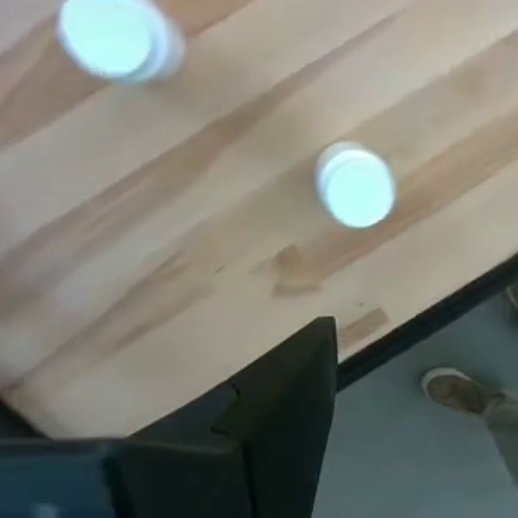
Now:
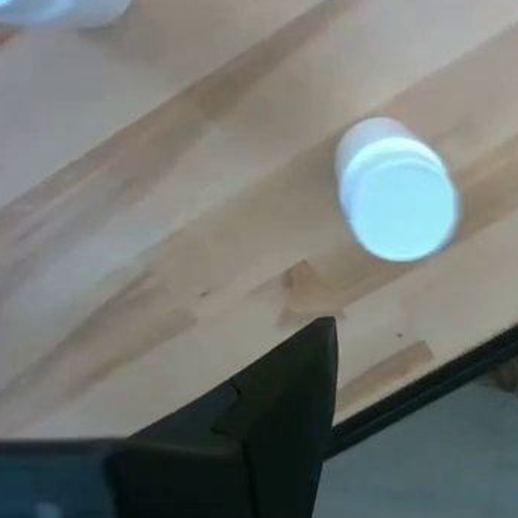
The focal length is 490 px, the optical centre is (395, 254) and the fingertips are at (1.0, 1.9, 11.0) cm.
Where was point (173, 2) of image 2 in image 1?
[209, 66]
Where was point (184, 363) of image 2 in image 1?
[200, 326]
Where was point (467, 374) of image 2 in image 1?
[416, 335]
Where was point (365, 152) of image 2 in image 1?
[334, 160]
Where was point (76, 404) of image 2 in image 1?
[114, 361]
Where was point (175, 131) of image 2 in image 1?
[203, 151]
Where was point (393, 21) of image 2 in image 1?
[353, 78]
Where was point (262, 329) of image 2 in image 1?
[260, 298]
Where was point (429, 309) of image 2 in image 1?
[383, 283]
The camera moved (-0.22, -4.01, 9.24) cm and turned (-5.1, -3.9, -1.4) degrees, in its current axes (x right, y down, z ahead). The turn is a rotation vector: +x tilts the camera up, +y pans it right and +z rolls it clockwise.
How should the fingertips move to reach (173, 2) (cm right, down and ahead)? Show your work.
Same point in image 1: (209, 66)
Lens distortion: small
Without the rotation = (209, 66) rotated by (5.1, 3.9, 1.4) degrees = (245, 15)
Shift in x = 245 − 173 = 72 px
Pixels from centre = 245 − 395 = -150 px
Depth = (focal length × move right − pixels from centre × move ahead) / shift = (490 × (-0.22) − (-150) × 9.24) / 72 = (-107.8 − (-1386)) / 72 = 1278.2 / 72 = 17.8 cm
Right of the camera ≈ -8.2 cm
Down from the camera ≈ -9.3 cm
From the fingertips = (right, down, depth) − fingertips = (-8.2, -9.3, 17.8) − (1.0, 1.9, 11.0) = (-9.2, -11.2, 6.8) cm
If I closed now, would that point be between the fingertips? no
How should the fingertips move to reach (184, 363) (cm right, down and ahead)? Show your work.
Same point in image 1: (200, 326)
Lens distortion: small
Without the rotation = (200, 326) rotated by (5.1, 3.9, 1.4) degrees = (238, 276)
Shift in y = 276 − 363 = -87 px
Pixels from centre = 276 − 254 = 22 px
Depth = (focal length × move down − pixels from centre × move ahead) / shift = (490 × (-4.01) − 22 × 9.24) / (-87) = (-1964.9 − 203.28) / (-87) = -2168.18 / (-87) = 24.9 cm
Right of the camera = (x − centre x) × depth / focal length = (184 − 395) × 24.9 / 490 = -10.7 cm
Down from the camera = (y − centre y) × depth / focal length = (363 − 254) × 24.9 / 490 = 5.5 cm
From the fingertips = (right, down, depth) − fingertips = (-10.7, 5.5, 24.9) − (1.0, 1.9, 11.0) = (-11.7, 3.6, 13.9) cm
If I closed now, would that point be between the fingertips? no
